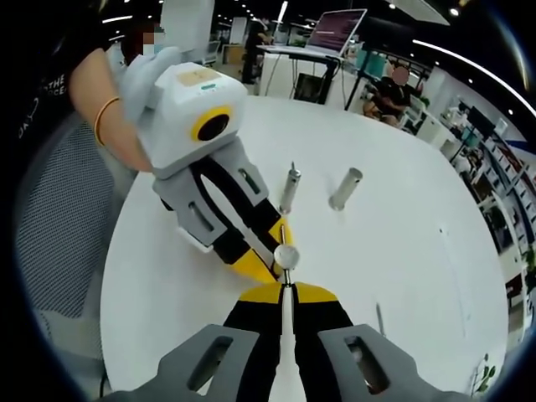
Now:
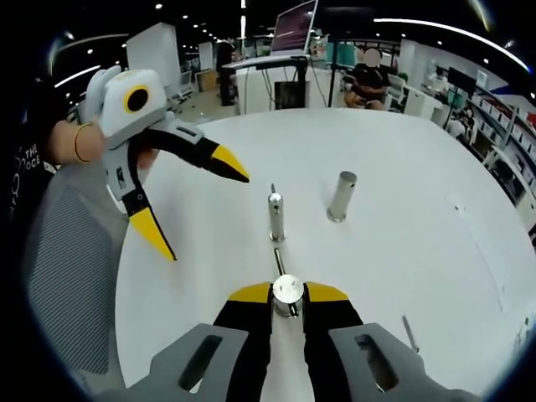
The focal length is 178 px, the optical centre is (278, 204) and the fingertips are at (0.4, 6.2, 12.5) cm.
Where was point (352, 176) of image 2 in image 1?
[358, 173]
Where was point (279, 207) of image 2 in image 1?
[296, 181]
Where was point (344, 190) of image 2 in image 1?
[349, 183]
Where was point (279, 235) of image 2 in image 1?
[286, 207]
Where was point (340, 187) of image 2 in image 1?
[346, 180]
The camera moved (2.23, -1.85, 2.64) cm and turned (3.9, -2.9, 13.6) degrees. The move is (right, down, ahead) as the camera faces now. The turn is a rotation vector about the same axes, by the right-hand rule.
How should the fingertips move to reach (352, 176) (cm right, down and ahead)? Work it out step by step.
Match in image 1: (358, 173)
Lens distortion: too large to triangulate
Estimated depth ≈ 17.3 cm
Right of the camera ≈ 7.6 cm
Down from the camera ≈ -3.0 cm
Offset = (right, down, depth) − fingertips = (7.6, -3.0, 17.3) − (0.4, 6.2, 12.5) = (7.2, -9.2, 4.8) cm
Between the fingers? no
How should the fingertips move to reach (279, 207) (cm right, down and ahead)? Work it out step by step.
Match in image 1: (296, 181)
Lens distortion: small
Corrected for the turn = (296, 181) rotated by (-3.9, 2.9, -13.6) degrees = (300, 188)
Shift in x = 300 − 279 = 21 px
Pixels from centre = 300 − 278 = 22 px
Depth = (focal length × move right − pixels from centre × move ahead) / shift = (178 × 2.23 − 22 × 2.64) / 21 = (396.94 − 58.08) / 21 = 338.86 / 21 = 16.1 cm
Right of the camera = (x − centre x) × depth / focal length = (279 − 278) × 16.1 / 178 = 0.1 cm
Down from the camera = (y − centre y) × depth / focal length = (207 − 204) × 16.1 / 178 = 0.3 cm
Offset = (right, down, depth) − fingertips = (0.1, 0.3, 16.1) − (0.4, 6.2, 12.5) = (-0.3, -5.9, 3.6) cm
Between the fingers? no
